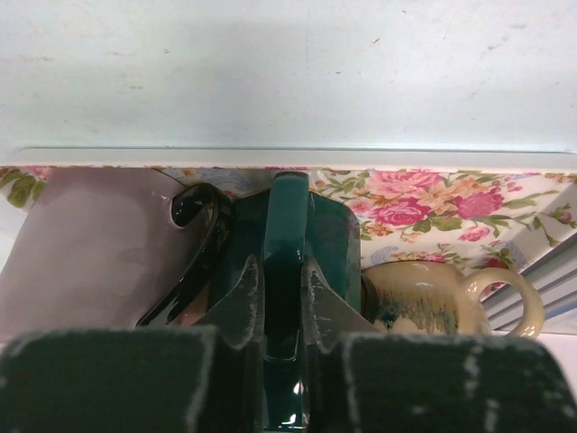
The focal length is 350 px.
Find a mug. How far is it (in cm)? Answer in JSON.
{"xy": [113, 241], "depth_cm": 15.4}
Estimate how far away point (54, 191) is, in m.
0.163
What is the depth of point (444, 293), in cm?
23.2
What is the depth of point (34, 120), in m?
0.153
